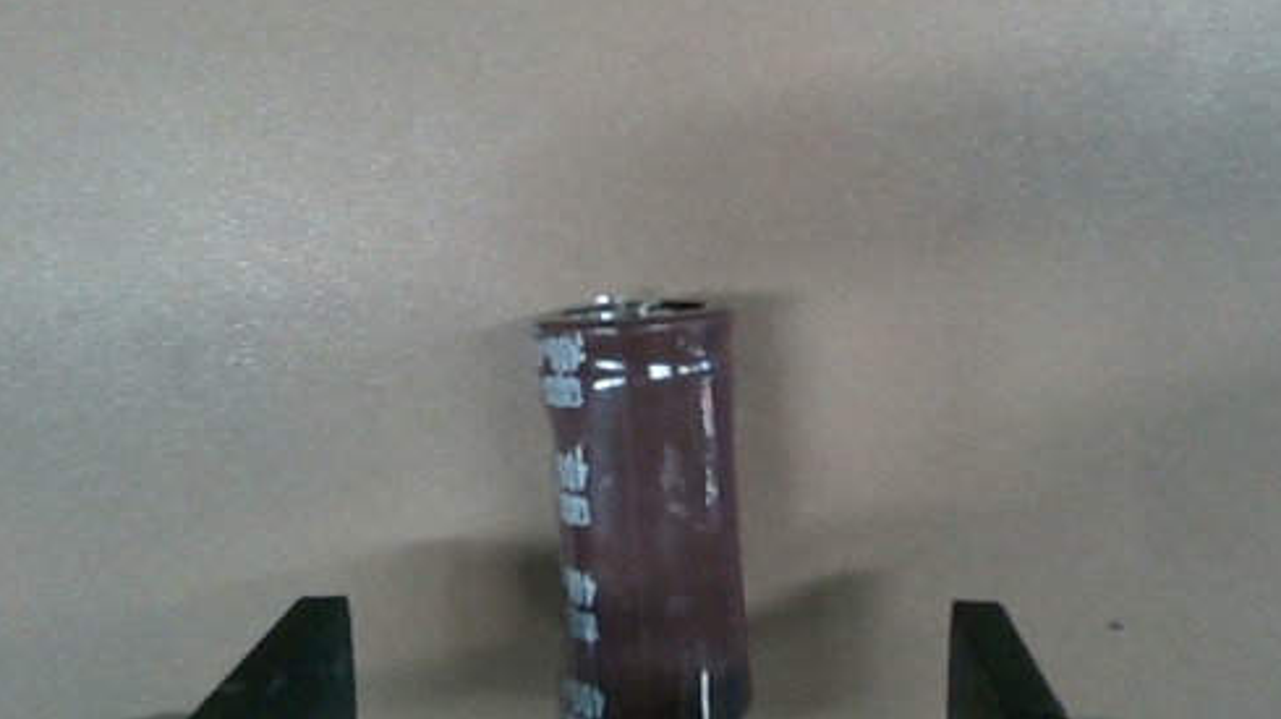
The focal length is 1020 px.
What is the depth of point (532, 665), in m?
0.168
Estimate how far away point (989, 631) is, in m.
0.138
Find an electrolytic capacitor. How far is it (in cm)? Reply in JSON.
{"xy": [641, 529], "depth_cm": 13.8}
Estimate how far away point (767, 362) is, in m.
0.165
